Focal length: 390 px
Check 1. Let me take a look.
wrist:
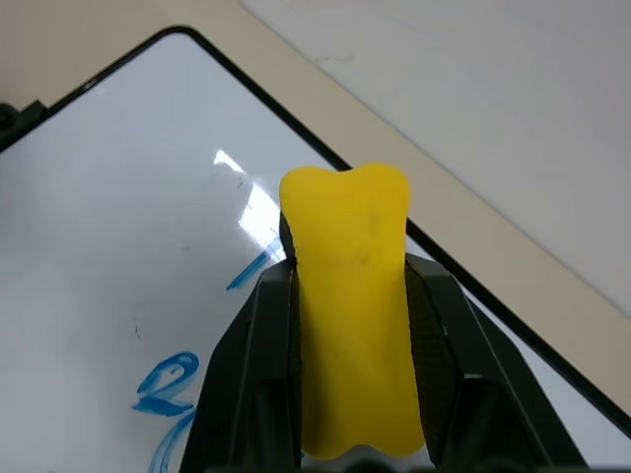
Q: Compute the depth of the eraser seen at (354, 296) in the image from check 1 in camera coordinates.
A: roughly 3.4 inches
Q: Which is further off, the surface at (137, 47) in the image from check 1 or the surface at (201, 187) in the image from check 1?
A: the surface at (137, 47) in the image from check 1
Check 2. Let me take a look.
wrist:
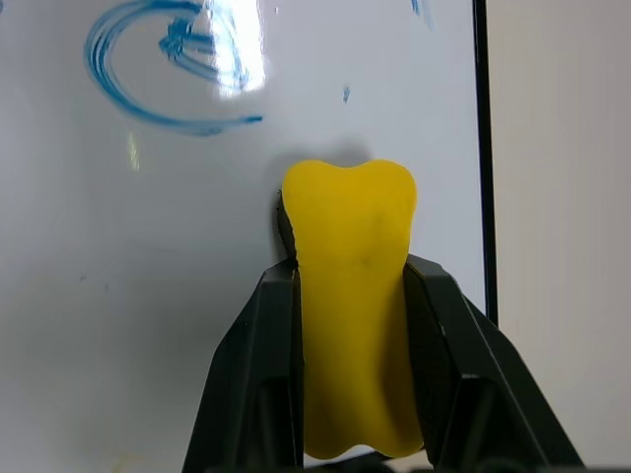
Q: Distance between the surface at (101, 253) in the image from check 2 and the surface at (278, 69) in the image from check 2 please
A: roughly 2.4 inches
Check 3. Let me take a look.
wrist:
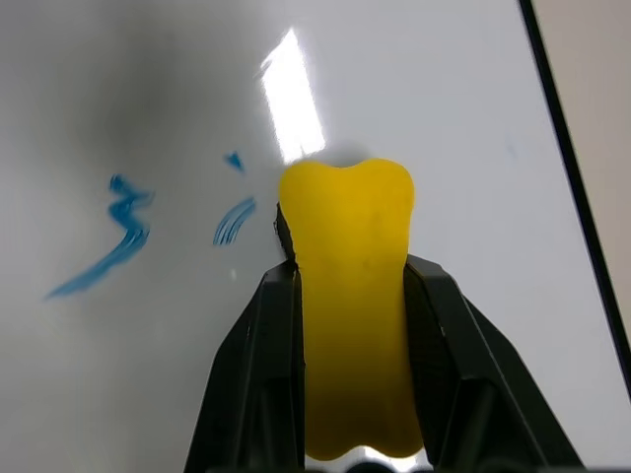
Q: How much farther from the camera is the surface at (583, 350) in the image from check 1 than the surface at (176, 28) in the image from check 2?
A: 1.0 inches
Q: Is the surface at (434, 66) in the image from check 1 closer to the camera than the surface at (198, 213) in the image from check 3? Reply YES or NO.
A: NO
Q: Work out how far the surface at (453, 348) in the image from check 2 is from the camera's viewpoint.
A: roughly 2.5 inches
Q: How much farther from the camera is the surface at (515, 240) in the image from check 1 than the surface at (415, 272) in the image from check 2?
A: 1.8 inches
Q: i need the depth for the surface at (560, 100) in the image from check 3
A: roughly 4.9 inches
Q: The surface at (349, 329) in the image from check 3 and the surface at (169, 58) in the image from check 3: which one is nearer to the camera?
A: the surface at (349, 329) in the image from check 3
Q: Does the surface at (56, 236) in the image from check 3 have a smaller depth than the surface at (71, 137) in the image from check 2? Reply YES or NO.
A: NO
